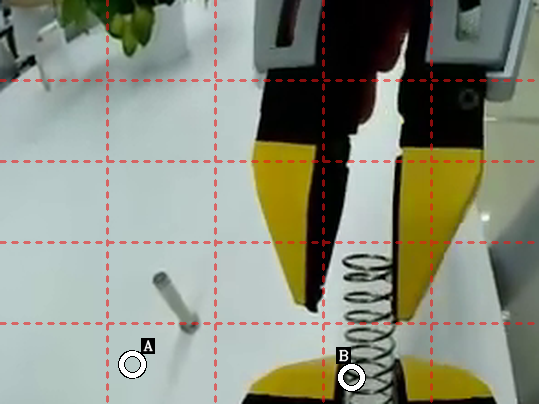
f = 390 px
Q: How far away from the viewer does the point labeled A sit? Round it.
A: 0.26 m.
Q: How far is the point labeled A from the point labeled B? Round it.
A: 0.22 m.
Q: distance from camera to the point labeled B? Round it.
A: 0.11 m.
